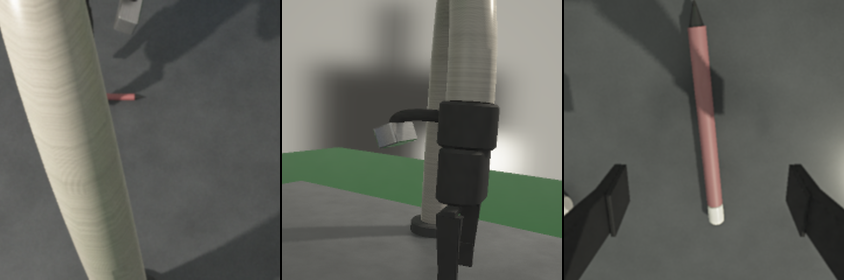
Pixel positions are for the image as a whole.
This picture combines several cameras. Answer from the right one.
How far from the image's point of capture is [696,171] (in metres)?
0.210

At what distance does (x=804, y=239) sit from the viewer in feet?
0.740

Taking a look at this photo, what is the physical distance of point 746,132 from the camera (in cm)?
20.0

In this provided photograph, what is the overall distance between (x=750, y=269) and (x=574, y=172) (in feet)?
0.454

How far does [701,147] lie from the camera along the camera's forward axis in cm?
19.6

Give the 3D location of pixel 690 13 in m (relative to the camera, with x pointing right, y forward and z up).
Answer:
(-0.007, 0.177, 0.067)

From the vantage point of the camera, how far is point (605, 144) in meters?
0.206

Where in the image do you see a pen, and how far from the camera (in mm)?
(706,114), 187 mm

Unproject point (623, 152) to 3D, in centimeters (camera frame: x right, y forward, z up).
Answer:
(-5.0, 20.7, -0.8)

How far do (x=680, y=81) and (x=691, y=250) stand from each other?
0.387 ft

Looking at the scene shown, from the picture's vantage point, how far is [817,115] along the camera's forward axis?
19.4 centimetres

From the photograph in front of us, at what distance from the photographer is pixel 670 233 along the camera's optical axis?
8.96 inches

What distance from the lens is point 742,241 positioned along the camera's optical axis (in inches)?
8.97
